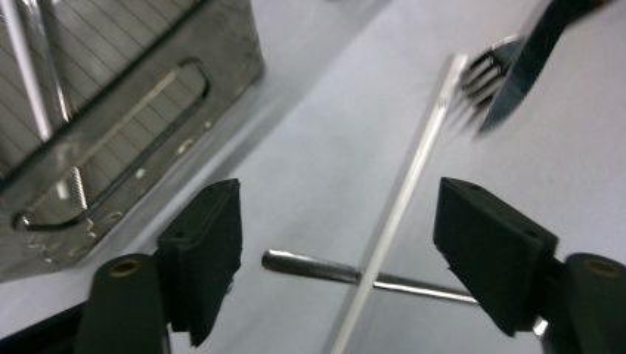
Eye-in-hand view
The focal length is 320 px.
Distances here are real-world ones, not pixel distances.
the point at 67,129–the point at 414,229 distance	15.0 cm
the point at 595,61 range from camera	17.9 cm
less depth (the point at 67,129 vs the point at 414,229)	The point at 67,129
the point at 425,18 to the point at 595,61 dist	9.8 cm
